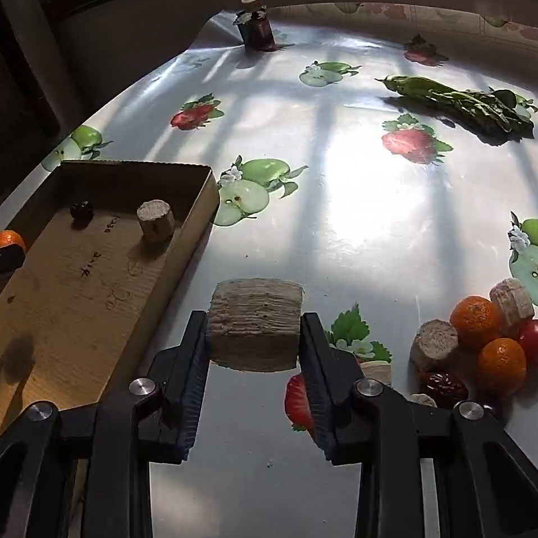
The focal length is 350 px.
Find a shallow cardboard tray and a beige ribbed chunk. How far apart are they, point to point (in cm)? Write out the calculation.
Shallow cardboard tray: pixel (58, 331), depth ≈ 24.0 cm
Beige ribbed chunk: pixel (254, 315), depth ≈ 10.5 cm
Difference in the image plane ≈ 16.7 cm
Depth difference = 24.0 - 10.5 = 13.5 cm
Total distance = √(difference in the image plane² + depth difference²) = √(16.7² + 13.5²) = 21.5 cm
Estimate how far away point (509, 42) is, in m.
0.38
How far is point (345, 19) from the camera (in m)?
0.52
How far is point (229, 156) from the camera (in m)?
0.35
